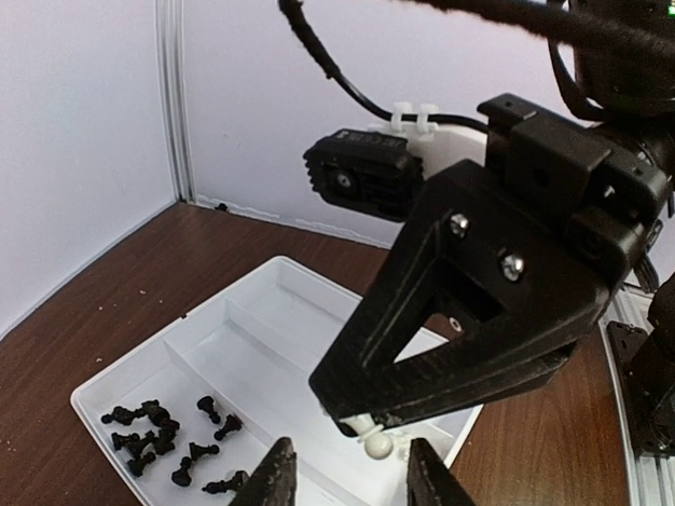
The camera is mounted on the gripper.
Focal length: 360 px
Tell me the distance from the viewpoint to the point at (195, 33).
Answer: 50.2 centimetres.
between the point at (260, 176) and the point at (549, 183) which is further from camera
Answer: The point at (260, 176).
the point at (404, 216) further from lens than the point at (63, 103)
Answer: No.
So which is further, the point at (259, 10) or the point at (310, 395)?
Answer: The point at (259, 10).
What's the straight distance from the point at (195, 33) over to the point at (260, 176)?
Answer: 27.7 centimetres.
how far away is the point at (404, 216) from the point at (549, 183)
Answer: 8.1 centimetres.
